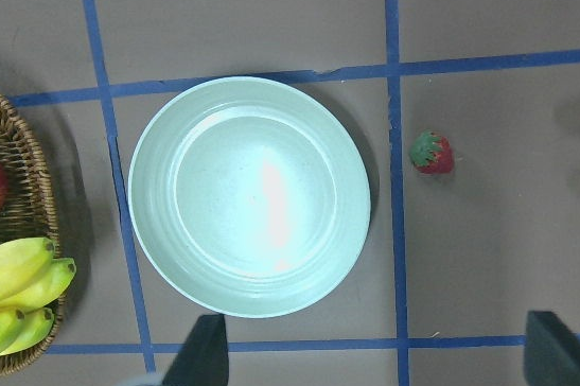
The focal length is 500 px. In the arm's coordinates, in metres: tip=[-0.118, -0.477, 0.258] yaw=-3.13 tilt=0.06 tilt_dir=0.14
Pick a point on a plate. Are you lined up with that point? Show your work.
Plate: at (249, 199)
Where the gripper would land: (379, 183)
Offset right in the picture ~ -0.108 m
Offset up in the picture ~ -0.012 m
Picture right, in the arm's axes = (cos(yaw), sin(yaw)) = (cos(-3.13), sin(-3.13)) = (-1.000, -0.012)
Picture up, in the arm's axes = (-sin(yaw), cos(yaw)) = (0.012, -1.000)
Move = offset right * picture right + offset up * picture up = -0.108 * (-1.000, -0.012) + (-0.012) * (0.012, -1.000) = (0.108, 0.013) m
Target = tip + move = (-0.118, -0.477) + (0.108, 0.013) = (-0.010, -0.464) m
Length of the move = sqrt(0.108**2 + 0.013**2) = 0.109 m
Lined up (within 0.02 m)? 0.109 >= 0.02, so no
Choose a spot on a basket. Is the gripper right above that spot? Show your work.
Basket: at (28, 214)
Where the gripper would land: (379, 183)
Offset right in the picture ~ -0.305 m
Offset up in the picture ~ -0.023 m
Picture right, in the arm's axes = (cos(yaw), sin(yaw)) = (cos(-3.13), sin(-3.13)) = (-1.000, -0.012)
Picture up, in the arm's axes = (-sin(yaw), cos(yaw)) = (0.012, -1.000)
Move = offset right * picture right + offset up * picture up = -0.305 * (-1.000, -0.012) + (-0.023) * (0.012, -1.000) = (0.305, 0.027) m
Target = tip + move = (-0.118, -0.477) + (0.305, 0.027) = (0.187, -0.450) m
Length of the move = sqrt(0.305**2 + 0.027**2) = 0.306 m
Lined up (within 0.02 m)? 0.306 >= 0.02, so no
